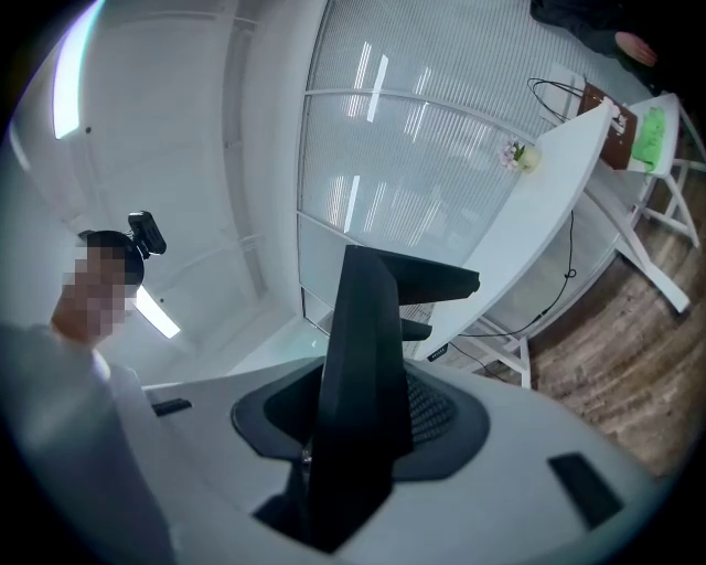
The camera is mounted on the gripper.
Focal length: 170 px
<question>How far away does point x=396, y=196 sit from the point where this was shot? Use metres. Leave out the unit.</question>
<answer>0.989</answer>
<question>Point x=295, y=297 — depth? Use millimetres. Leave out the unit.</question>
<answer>2363</answer>
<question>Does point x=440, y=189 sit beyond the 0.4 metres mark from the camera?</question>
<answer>Yep.</answer>
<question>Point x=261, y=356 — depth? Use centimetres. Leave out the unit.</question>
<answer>230.6</answer>
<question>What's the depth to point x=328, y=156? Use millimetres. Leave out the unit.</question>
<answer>1099</answer>
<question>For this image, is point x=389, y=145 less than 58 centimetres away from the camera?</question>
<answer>Nope.</answer>
